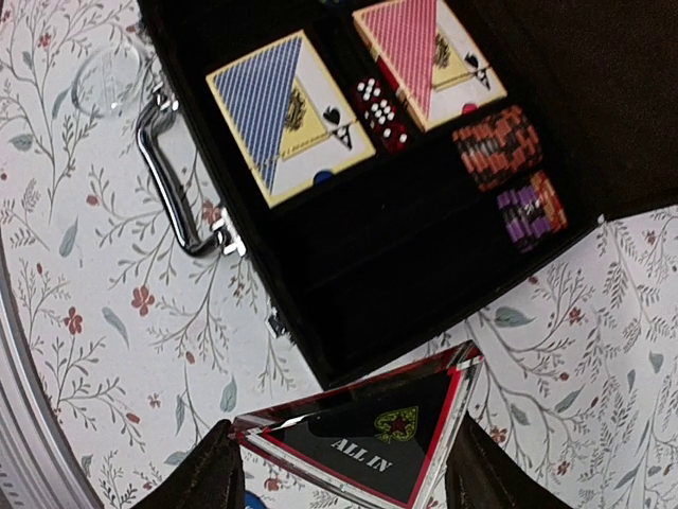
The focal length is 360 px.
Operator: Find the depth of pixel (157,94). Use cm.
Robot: 18.3 cm.
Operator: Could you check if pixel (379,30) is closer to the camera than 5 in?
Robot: No.
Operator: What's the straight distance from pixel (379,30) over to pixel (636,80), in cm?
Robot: 15.7 cm.
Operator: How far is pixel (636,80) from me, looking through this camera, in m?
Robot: 0.140 m.
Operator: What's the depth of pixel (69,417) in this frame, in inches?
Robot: 8.0 in.
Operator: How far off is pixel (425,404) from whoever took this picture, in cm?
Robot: 8.6 cm.
